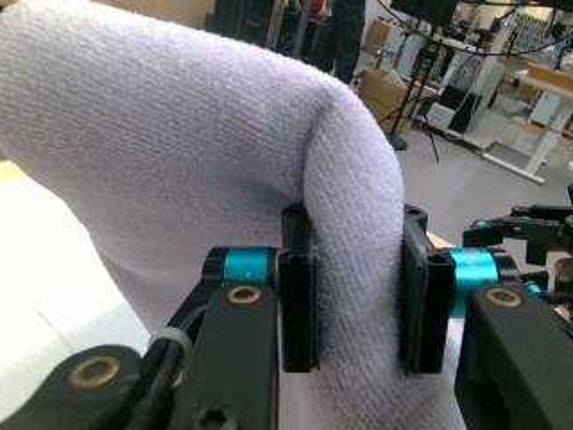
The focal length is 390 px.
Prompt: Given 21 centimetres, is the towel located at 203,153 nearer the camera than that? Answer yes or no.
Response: yes

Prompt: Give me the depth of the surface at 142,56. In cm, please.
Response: Close to 8.3 centimetres.

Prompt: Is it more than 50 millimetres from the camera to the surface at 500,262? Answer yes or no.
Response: yes

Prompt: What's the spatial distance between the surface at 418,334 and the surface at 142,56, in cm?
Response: My estimate is 8.0 centimetres.

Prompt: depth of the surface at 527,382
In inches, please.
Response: 1.9 inches.

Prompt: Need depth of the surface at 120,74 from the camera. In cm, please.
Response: I'd estimate 8.2 centimetres.

